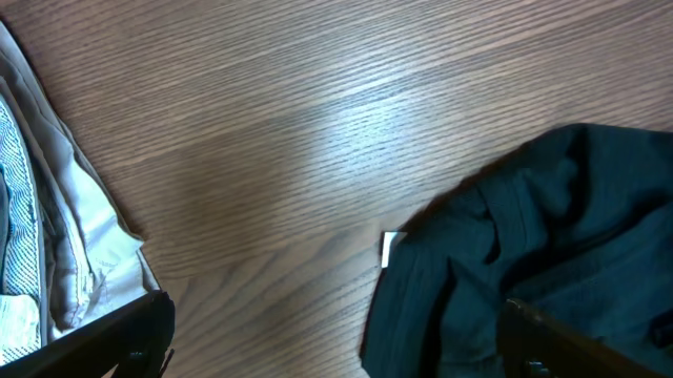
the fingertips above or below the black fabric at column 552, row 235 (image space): below
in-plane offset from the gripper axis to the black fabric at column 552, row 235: right: 148 mm, down: 59 mm
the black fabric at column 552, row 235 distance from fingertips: 203 mm
